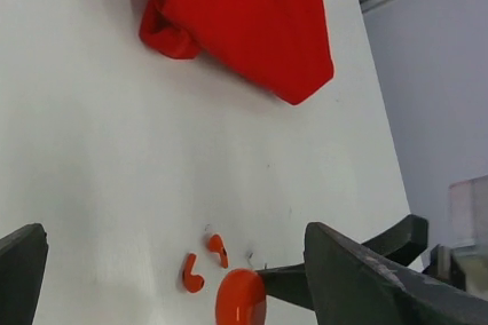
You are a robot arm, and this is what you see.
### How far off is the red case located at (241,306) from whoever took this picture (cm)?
The picture puts the red case located at (241,306) at a depth of 26.4 centimetres.

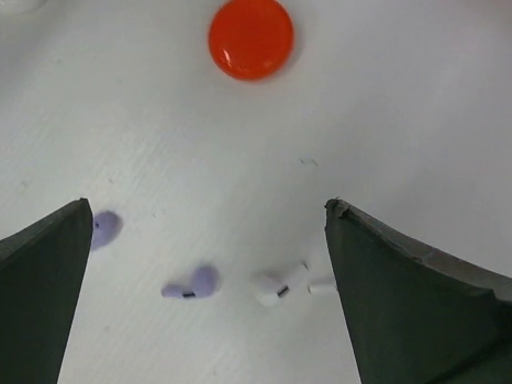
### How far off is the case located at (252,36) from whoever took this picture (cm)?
The picture puts the case located at (252,36) at a depth of 23.7 centimetres.

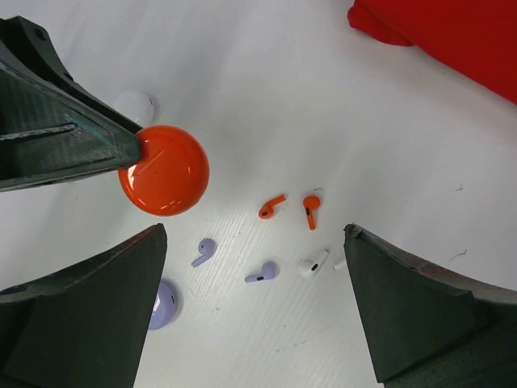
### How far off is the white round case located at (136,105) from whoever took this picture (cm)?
The picture puts the white round case at a depth of 34.7 centimetres.

